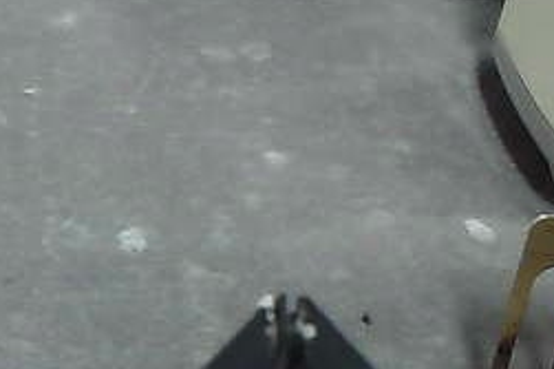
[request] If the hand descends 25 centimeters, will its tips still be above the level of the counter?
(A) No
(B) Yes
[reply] (A)
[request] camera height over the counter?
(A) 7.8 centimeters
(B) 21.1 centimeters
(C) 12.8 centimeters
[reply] (B)
